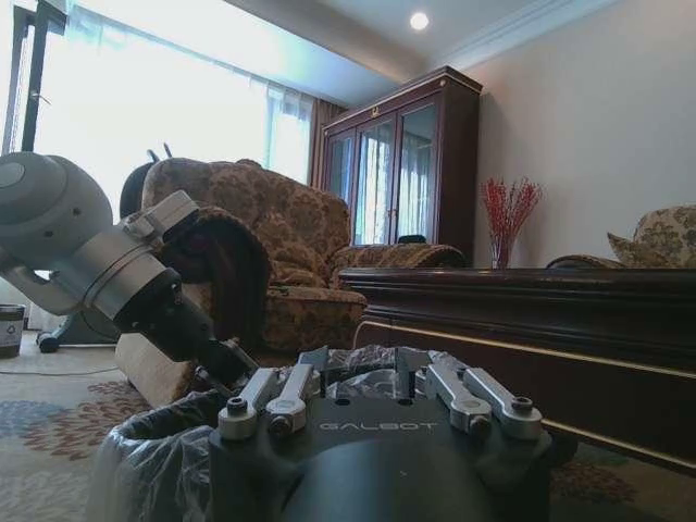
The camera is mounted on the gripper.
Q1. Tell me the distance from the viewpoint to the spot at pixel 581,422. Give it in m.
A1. 0.52 m

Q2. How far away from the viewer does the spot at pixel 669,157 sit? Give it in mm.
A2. 2236 mm

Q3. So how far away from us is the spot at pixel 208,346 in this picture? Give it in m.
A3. 0.37 m

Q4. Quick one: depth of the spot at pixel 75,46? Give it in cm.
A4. 305 cm

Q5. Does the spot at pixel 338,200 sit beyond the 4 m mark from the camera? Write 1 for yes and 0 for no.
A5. 0

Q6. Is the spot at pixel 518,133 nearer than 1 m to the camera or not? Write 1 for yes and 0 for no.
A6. 0

